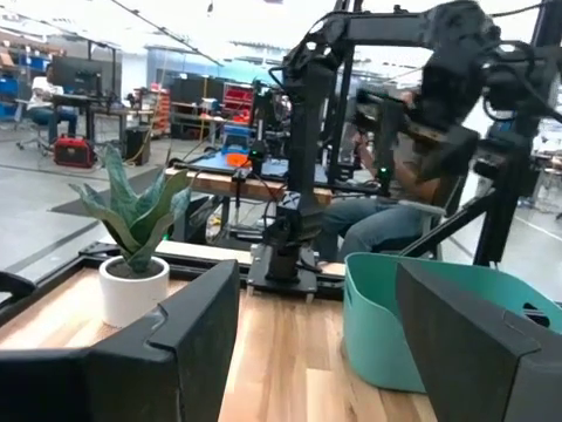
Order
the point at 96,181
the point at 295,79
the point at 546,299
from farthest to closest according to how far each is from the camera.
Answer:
the point at 96,181
the point at 295,79
the point at 546,299

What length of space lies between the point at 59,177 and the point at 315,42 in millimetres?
4881

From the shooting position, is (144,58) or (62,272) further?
(144,58)

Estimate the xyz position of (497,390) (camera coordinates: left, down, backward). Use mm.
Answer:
(-37, 30, -62)

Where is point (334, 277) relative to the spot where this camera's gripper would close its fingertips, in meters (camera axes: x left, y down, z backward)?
(-0.089, 0.107, -0.616)

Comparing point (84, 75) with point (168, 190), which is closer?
point (168, 190)

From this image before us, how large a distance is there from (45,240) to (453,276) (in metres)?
3.038

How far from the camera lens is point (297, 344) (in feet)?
1.801

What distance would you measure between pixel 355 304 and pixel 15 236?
3156 millimetres

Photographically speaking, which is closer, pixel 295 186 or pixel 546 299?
pixel 546 299

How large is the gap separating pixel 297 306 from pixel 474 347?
0.604 metres

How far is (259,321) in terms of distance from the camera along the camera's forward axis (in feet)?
1.950

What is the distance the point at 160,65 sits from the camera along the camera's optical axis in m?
5.159

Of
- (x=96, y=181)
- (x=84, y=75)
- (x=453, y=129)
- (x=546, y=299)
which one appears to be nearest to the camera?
(x=453, y=129)

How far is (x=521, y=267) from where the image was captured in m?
3.299

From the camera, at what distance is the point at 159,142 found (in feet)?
17.861

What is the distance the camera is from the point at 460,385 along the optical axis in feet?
0.239

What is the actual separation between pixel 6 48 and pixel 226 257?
586.6cm

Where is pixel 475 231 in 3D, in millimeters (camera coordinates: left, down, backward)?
(-362, 38, -689)

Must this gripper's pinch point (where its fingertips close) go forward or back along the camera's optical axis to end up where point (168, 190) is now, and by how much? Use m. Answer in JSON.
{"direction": "forward", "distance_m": 0.398}

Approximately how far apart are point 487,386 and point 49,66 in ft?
20.385

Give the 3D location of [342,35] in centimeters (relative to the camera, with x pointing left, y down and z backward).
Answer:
(-9.9, -28.0, -60.3)

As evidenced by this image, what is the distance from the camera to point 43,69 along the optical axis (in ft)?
16.871

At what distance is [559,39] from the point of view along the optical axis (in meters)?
0.566

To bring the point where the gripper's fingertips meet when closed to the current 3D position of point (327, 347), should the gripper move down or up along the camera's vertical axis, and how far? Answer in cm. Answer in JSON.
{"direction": "down", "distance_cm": 17.8}

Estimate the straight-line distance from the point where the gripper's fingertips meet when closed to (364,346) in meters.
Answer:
0.407

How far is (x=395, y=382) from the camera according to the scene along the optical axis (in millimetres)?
466
